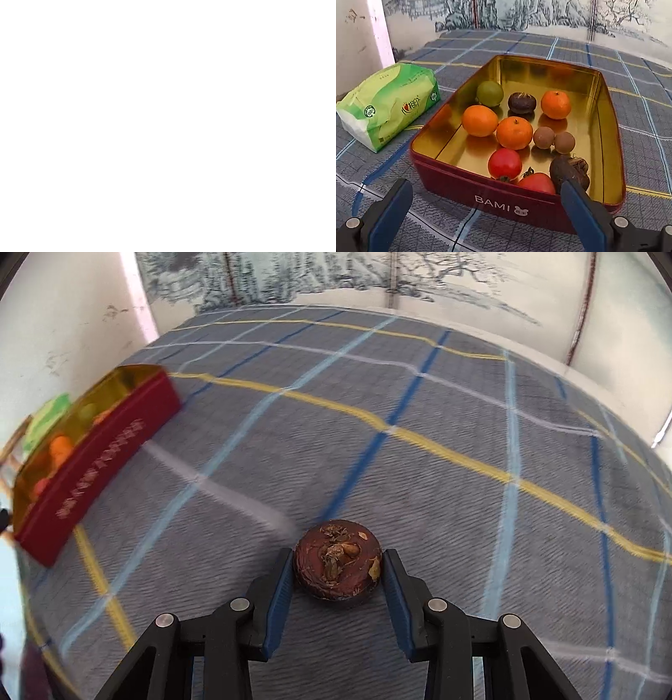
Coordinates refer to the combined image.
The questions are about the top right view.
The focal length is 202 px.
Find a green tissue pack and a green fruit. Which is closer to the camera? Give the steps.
Green tissue pack: pixel (388, 104), depth ≈ 22.2 cm
Green fruit: pixel (489, 93), depth ≈ 26.3 cm
Comparison: 22.2 < 26.3
Closer: green tissue pack
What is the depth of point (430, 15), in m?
0.800
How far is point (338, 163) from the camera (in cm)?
20.6
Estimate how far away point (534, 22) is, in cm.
73.5
